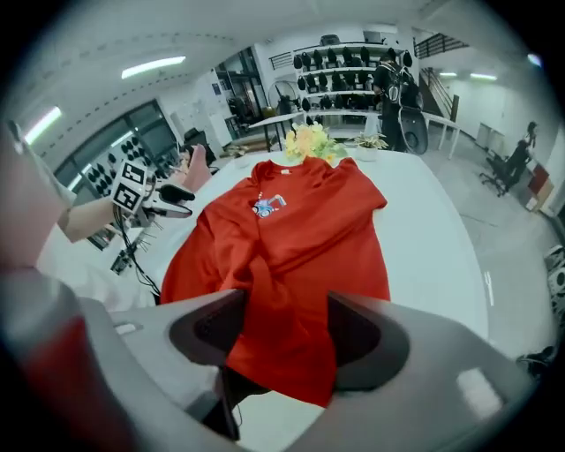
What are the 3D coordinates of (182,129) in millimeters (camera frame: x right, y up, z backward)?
(-2621, 2552, -2538)

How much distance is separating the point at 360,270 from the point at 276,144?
3674 millimetres

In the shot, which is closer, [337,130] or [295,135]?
[295,135]

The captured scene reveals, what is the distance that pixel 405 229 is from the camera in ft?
0.596

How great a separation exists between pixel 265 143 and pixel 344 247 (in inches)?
142.47

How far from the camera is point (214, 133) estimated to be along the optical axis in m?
3.319

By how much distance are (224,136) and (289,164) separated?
182.54 inches

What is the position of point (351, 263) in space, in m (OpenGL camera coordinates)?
(0.097, -0.052, -0.169)

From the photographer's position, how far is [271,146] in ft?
10.120

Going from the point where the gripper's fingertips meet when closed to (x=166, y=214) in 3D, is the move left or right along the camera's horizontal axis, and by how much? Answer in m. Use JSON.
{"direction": "left", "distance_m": 0.265}

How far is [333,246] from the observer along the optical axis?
192 mm

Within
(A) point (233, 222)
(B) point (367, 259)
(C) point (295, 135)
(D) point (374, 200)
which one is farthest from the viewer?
(C) point (295, 135)

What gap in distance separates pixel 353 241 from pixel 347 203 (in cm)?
7.2

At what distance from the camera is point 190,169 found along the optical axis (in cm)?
134.6

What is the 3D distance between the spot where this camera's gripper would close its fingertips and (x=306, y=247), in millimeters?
99

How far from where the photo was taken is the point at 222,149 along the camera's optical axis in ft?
12.279

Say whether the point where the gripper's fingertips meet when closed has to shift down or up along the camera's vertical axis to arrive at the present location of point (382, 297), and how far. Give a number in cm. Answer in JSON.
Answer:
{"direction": "down", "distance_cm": 3.4}

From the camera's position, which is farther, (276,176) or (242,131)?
(242,131)

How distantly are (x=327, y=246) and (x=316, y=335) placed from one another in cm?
12.1

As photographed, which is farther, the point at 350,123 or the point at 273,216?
the point at 350,123

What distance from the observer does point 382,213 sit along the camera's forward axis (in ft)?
0.707

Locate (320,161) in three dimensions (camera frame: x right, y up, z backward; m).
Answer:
(0.099, 0.166, -0.316)

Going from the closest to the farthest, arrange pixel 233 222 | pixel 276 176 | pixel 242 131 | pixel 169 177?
pixel 233 222 < pixel 276 176 < pixel 169 177 < pixel 242 131

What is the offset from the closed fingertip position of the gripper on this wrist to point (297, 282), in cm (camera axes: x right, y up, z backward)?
(2.8, -2.4, -6.9)

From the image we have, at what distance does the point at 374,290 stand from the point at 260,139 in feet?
13.673

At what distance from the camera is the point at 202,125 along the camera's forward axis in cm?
291.5

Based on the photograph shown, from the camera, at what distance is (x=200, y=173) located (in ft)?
4.923
